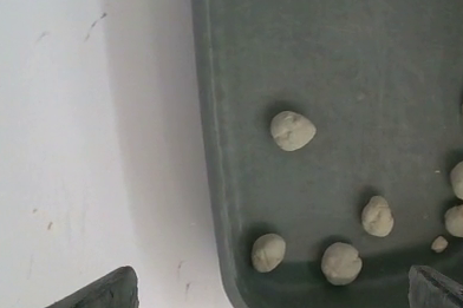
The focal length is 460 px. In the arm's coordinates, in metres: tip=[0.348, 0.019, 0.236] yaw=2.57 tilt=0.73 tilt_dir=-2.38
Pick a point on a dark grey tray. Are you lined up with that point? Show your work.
Dark grey tray: pixel (367, 35)
Where the gripper would land if lowered straight down: (226, 208)
Offset right in the image ~ 0.120 m
Offset up in the image ~ 0.125 m
Image right, in the arm's axes = (cos(yaw), sin(yaw)) = (cos(2.57), sin(2.57)) = (-0.841, 0.541)
Image up, in the arm's axes = (-sin(yaw), cos(yaw)) = (-0.541, -0.841)
Move = offset right * image right + offset up * image up = 0.120 * (-0.841, 0.541) + 0.125 * (-0.541, -0.841) = (-0.169, -0.040) m
Goal = tip + move = (0.348, 0.019) + (-0.169, -0.040) = (0.179, -0.021) m
Length of the move = sqrt((-0.169)**2 + (-0.040)**2) = 0.174 m
Lined up (within 0.02 m)? 0.174 >= 0.02, so no
